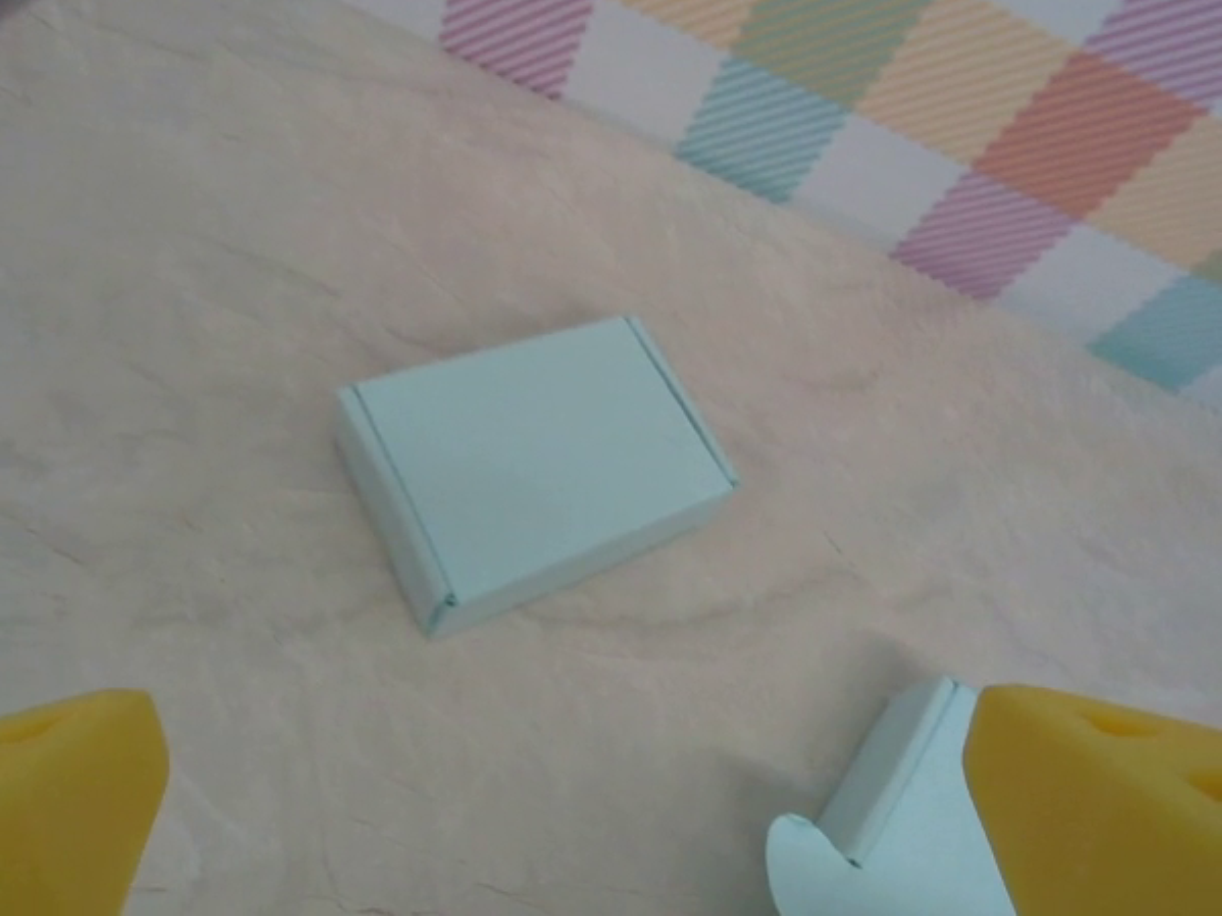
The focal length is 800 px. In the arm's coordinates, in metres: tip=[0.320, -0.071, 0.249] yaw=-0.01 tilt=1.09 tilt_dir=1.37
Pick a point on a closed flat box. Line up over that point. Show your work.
Closed flat box: at (529, 468)
Where the gripper would land: (329, 892)
Error right in the image ≈ 0.054 m
Error up in the image ≈ 0.154 m
Image right, in the arm's axes = (cos(yaw), sin(yaw)) = (cos(-0.01), sin(-0.01)) = (1.000, -0.010)
Image up, in the arm's axes = (-sin(yaw), cos(yaw)) = (0.010, 1.000)
Move = error right * image right + error up * image up = 0.054 * (1.000, -0.010) + 0.154 * (0.010, 1.000) = (0.056, 0.153) m
Goal = tip + move = (0.320, -0.071) + (0.056, 0.153) = (0.376, 0.082) m
Distance to move = sqrt(0.056^2 + 0.153^2) = 0.163 m
Lined up before moving (within 0.02 m)? 0.163 >= 0.02, so no
